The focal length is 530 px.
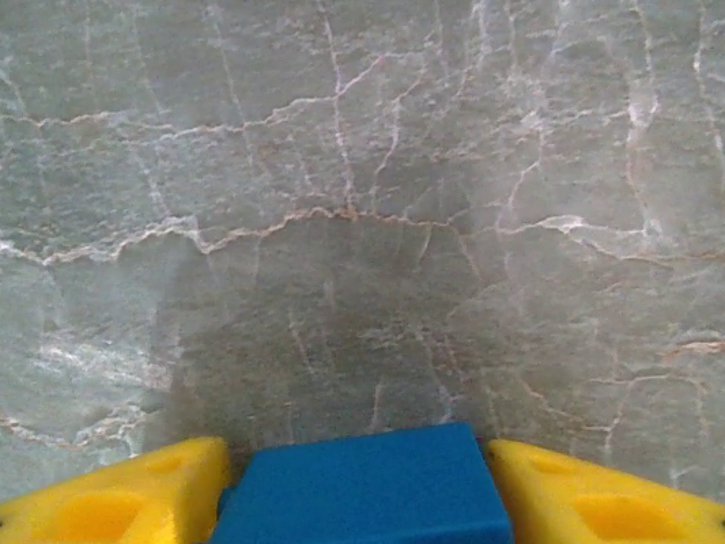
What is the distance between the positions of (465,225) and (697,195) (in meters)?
0.039

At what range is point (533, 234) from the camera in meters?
0.090

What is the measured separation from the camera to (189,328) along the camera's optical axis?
0.306ft

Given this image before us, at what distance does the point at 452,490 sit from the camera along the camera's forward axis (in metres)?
0.074

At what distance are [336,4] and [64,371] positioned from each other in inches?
3.15

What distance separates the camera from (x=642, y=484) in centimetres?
7.3

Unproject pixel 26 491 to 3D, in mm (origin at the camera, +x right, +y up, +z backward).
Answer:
(-62, -41, -97)

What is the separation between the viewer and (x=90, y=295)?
0.306 ft

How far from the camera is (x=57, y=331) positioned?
9.4 centimetres

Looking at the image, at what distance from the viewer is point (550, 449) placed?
3.66 inches

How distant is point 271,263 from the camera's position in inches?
3.62

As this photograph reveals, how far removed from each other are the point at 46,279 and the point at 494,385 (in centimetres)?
8.1

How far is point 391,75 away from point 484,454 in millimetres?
67

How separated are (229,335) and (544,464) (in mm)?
55

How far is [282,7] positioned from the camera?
0.289ft

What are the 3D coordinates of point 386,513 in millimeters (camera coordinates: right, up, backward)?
(3, -32, -70)

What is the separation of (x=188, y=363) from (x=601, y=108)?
0.083m

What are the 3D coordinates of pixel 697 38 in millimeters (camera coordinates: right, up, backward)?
(55, 38, -86)
